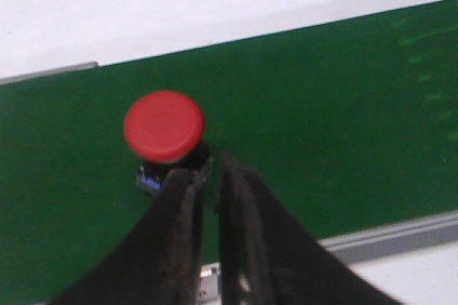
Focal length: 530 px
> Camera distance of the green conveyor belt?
13.0 inches
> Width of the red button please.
1.6 inches
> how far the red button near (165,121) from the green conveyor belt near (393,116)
5.8 inches
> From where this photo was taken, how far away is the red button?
10.8 inches
